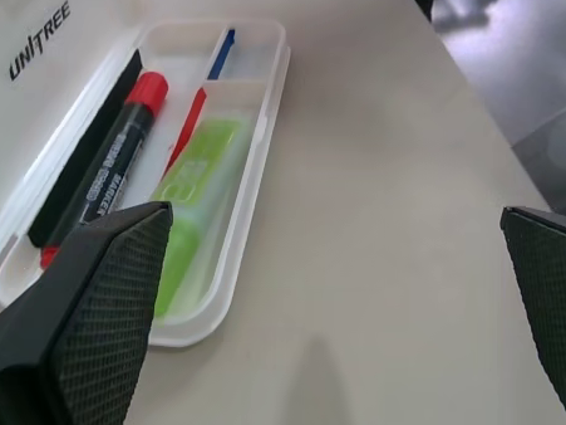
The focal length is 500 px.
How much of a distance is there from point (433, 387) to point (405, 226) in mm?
66

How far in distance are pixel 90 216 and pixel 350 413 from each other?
124 millimetres

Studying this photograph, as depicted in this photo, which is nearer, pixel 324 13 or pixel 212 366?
pixel 212 366

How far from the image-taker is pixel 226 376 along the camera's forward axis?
0.17m

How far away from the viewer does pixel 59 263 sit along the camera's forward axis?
0.07 metres

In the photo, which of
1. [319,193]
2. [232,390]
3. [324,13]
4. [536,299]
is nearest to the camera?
[536,299]

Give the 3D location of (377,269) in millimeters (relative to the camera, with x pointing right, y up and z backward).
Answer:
(37, -22, -192)

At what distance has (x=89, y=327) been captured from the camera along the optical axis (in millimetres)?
67

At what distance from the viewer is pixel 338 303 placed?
18.6 centimetres

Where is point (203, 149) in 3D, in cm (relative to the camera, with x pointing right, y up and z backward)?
(-3.4, 2.8, -21.7)

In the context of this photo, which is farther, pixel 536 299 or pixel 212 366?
pixel 212 366

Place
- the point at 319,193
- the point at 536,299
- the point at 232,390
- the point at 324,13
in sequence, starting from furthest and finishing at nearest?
the point at 324,13 → the point at 319,193 → the point at 232,390 → the point at 536,299

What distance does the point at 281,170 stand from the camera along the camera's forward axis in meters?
0.23

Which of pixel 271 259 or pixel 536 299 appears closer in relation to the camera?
pixel 536 299

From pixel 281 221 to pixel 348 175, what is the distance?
0.04 m

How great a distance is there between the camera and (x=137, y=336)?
85mm

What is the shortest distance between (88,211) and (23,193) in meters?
0.03

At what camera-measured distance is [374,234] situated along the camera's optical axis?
203 mm

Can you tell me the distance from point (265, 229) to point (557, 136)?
0.29 metres

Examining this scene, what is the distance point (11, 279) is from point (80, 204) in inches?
1.48

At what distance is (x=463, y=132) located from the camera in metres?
0.23

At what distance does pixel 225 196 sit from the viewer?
210 mm

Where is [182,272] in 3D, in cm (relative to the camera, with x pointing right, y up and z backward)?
(-3.5, -2.1, -17.6)
